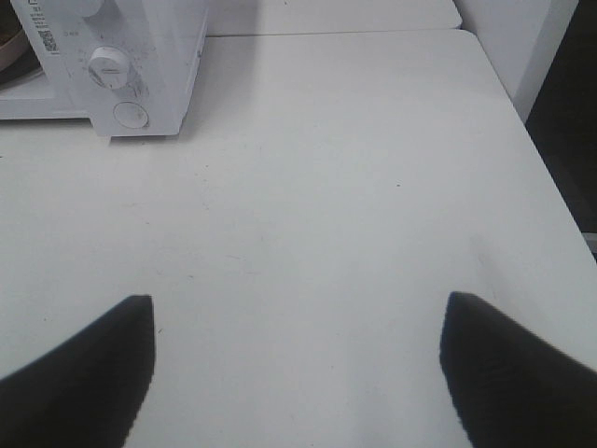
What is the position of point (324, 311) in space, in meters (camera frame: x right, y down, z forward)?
(0.022, 0.088, 0.390)

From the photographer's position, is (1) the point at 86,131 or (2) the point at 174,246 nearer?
(2) the point at 174,246

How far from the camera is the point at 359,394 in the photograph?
0.345 m

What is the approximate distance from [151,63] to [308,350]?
0.308 metres

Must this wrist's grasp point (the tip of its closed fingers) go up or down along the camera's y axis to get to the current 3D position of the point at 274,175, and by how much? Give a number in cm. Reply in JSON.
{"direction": "up", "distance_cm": 6.3}

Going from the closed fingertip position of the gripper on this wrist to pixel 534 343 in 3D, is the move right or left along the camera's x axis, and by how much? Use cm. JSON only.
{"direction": "right", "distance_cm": 4.6}

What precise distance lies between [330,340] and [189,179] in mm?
234

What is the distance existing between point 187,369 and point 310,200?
19.9 cm

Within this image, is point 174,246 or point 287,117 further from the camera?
point 287,117

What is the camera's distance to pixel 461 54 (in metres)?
0.653

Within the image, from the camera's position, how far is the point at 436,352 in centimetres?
36.4

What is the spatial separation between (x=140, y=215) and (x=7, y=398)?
413mm

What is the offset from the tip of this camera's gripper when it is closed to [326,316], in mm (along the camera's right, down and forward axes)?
(24, 61, 266)

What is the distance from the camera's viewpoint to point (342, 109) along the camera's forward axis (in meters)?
0.576

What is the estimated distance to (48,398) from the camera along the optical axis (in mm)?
72

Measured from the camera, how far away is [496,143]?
20.84 inches

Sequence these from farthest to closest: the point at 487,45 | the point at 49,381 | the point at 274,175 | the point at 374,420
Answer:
the point at 487,45 > the point at 274,175 > the point at 374,420 > the point at 49,381

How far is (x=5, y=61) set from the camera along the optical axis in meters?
0.547

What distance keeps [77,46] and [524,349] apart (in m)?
0.469

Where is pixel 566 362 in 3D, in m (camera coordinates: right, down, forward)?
(0.048, 0.028, 0.085)

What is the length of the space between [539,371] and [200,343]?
1.081ft

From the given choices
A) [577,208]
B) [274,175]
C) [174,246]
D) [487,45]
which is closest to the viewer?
[174,246]

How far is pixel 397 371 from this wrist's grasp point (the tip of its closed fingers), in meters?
0.263

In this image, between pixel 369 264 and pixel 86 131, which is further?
pixel 86 131

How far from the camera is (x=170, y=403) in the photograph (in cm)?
34.7

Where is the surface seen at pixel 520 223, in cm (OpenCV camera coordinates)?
(21.4, 1.7, 45.0)

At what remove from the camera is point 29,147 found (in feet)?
1.777
